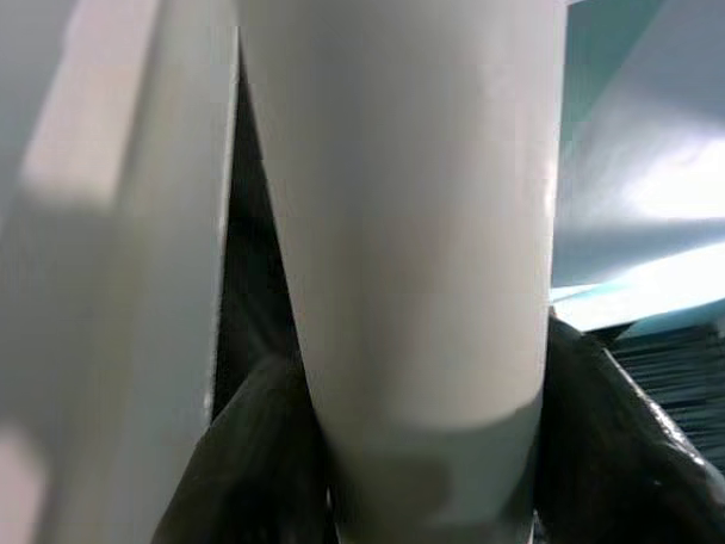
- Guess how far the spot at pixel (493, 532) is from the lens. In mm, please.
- It's about 70 mm away.
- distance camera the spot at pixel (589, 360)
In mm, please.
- About 68 mm from the camera.
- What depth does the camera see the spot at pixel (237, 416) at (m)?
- I'd say 0.066 m.
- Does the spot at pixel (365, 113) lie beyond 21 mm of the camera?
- yes
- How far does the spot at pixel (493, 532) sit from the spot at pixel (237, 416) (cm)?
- Close to 4.0 cm.
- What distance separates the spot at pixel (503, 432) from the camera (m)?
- The depth is 0.063 m.
